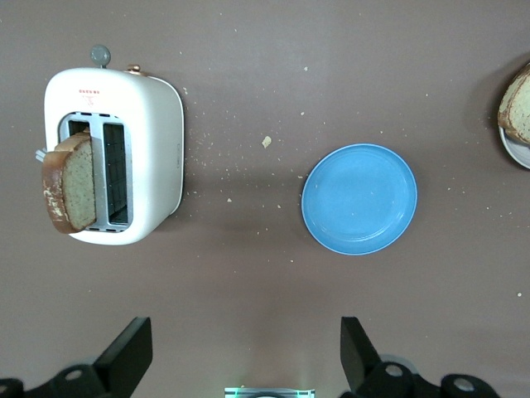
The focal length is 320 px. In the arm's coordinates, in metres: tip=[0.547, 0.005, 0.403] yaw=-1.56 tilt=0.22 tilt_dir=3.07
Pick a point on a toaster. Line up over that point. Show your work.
Toaster: at (129, 109)
Going straight down, the gripper lands at: (265, 167)
Error right in the picture: about -0.154 m
Error up in the picture: about 0.104 m
Picture right, in the arm's axes = (cos(yaw), sin(yaw)) = (cos(-1.56), sin(-1.56)) = (0.011, -1.000)
Picture up, in the arm's axes = (-sin(yaw), cos(yaw)) = (1.000, 0.011)
Move = error right * picture right + error up * picture up = -0.154 * (0.011, -1.000) + 0.104 * (1.000, 0.011) = (0.102, 0.155) m
Target = tip + move = (0.547, 0.005) + (0.102, 0.155) = (0.649, 0.160) m
Distance to move = sqrt(0.102^2 + 0.155^2) = 0.186 m
Lined up before the move (within 0.02 m)? 0.186 >= 0.02, so no
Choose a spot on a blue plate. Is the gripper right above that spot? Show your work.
Blue plate: at (359, 196)
Going straight down, the gripper lands at: (265, 167)
Error right in the picture: about 0.165 m
Error up in the picture: about -0.054 m
Picture right, in the arm's axes = (cos(yaw), sin(yaw)) = (cos(-1.56), sin(-1.56)) = (0.011, -1.000)
Picture up, in the arm's axes = (-sin(yaw), cos(yaw)) = (1.000, 0.011)
Move = error right * picture right + error up * picture up = 0.165 * (0.011, -1.000) + (-0.054) * (1.000, 0.011) = (-0.052, -0.166) m
Target = tip + move = (0.547, 0.005) + (-0.052, -0.166) = (0.495, -0.161) m
Distance to move = sqrt((-0.052)^2 + (-0.166)^2) = 0.174 m
Lined up (within 0.02 m)? 0.174 >= 0.02, so no
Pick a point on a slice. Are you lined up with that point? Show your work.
Slice: at (67, 166)
Going straight down, the gripper lands at: (265, 167)
Error right in the picture: about -0.206 m
Error up in the picture: about 0.048 m
Picture right, in the arm's axes = (cos(yaw), sin(yaw)) = (cos(-1.56), sin(-1.56)) = (0.011, -1.000)
Picture up, in the arm's axes = (-sin(yaw), cos(yaw)) = (1.000, 0.011)
Move = error right * picture right + error up * picture up = -0.206 * (0.011, -1.000) + 0.048 * (1.000, 0.011) = (0.046, 0.207) m
Target = tip + move = (0.547, 0.005) + (0.046, 0.207) = (0.593, 0.212) m
Distance to move = sqrt(0.046^2 + 0.207^2) = 0.212 m
Lined up (within 0.02 m)? 0.212 >= 0.02, so no
